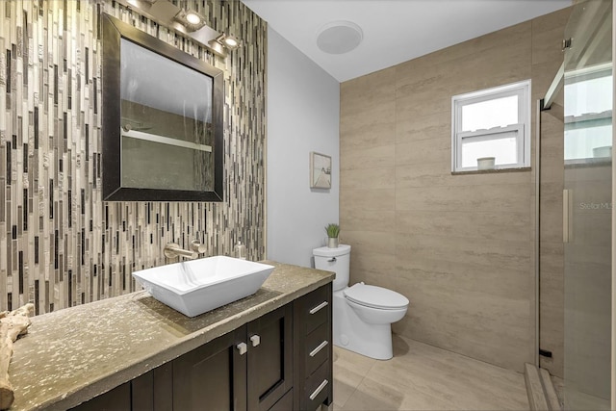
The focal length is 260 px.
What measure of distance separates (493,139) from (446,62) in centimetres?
75

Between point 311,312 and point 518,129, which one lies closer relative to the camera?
point 311,312

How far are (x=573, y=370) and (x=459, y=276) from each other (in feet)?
3.54

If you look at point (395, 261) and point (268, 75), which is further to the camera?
point (395, 261)

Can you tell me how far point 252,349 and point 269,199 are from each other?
3.61 ft

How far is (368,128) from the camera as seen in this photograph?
2611mm

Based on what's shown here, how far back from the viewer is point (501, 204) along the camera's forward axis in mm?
1977

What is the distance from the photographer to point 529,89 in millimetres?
1891

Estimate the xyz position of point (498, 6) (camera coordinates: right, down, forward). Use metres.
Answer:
(1.26, -1.33, 1.74)

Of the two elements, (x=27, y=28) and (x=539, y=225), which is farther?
(x=539, y=225)

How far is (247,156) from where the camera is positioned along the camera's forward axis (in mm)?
1744

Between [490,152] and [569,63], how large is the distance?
1022 millimetres

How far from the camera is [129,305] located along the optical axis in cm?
102

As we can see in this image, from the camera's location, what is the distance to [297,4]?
5.61 feet

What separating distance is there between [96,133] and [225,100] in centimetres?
73

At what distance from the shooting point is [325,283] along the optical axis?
1.37m

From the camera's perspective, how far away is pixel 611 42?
2.59ft

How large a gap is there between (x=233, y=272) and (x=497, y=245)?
1.95 metres

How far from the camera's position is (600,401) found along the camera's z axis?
849 millimetres

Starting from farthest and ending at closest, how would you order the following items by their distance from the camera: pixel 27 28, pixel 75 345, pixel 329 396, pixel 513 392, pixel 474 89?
1. pixel 474 89
2. pixel 513 392
3. pixel 329 396
4. pixel 27 28
5. pixel 75 345

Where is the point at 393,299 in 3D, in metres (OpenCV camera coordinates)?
(0.67, 0.74, 2.04)

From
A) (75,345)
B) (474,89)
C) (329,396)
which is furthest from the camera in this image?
(474,89)

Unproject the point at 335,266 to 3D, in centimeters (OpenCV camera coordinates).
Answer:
(24, 54, 233)
